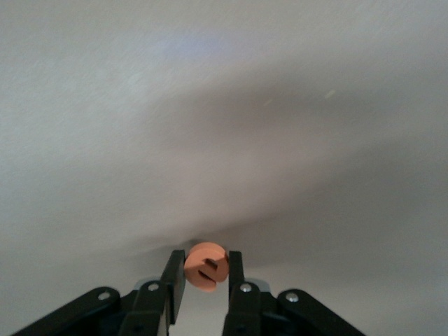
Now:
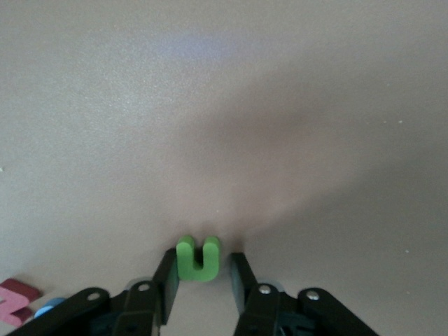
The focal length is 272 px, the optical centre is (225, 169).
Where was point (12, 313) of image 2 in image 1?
out of view
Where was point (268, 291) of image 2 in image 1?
on the gripper
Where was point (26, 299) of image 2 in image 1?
out of view
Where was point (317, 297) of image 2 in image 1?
on the gripper
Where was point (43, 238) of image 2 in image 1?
out of view
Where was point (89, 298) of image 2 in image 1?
on the gripper
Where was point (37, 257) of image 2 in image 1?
out of view
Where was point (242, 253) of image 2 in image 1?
on the gripper
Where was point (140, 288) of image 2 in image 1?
on the gripper
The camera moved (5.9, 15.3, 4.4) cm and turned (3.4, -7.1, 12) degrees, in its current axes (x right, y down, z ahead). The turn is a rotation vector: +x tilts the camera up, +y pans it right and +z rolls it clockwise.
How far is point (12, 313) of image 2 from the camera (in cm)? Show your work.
Match in image 1: out of view, so can't triangulate
Depth ≈ 16.5 cm
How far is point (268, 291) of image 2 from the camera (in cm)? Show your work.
Match in image 1: it moves with the camera, so can't triangulate
Depth ≈ 11.6 cm
